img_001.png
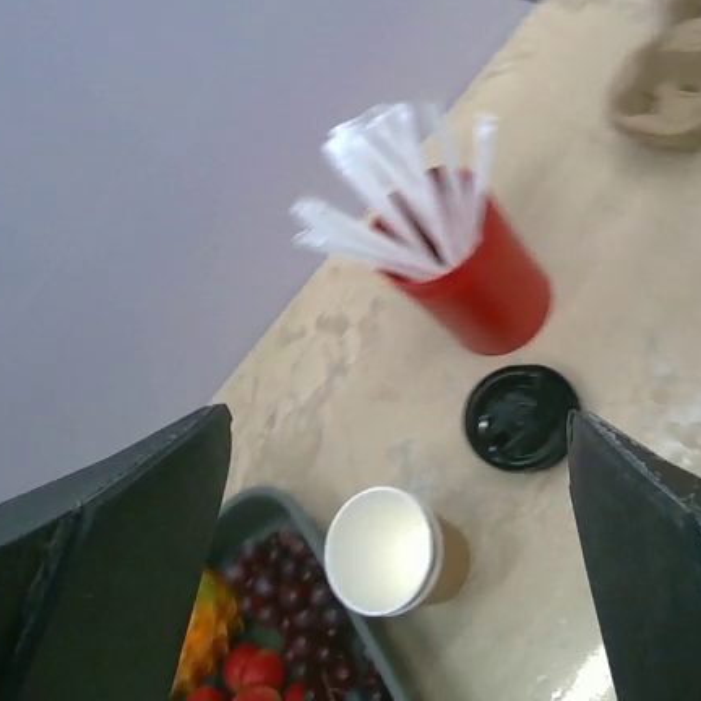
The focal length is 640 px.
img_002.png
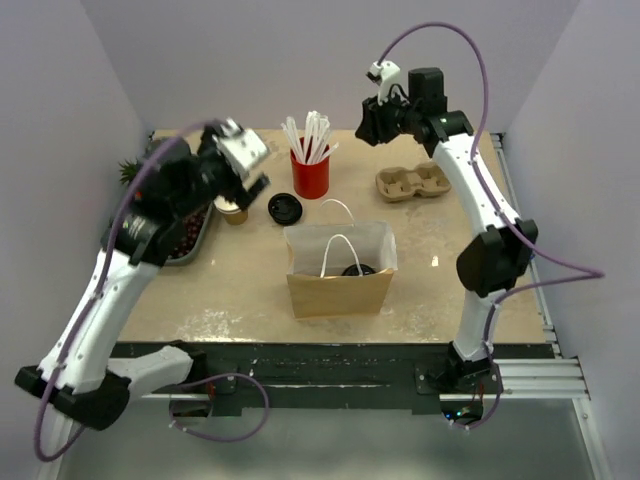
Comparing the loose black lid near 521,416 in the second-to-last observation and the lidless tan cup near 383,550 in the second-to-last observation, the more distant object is the loose black lid.
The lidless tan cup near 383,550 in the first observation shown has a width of 12 cm.
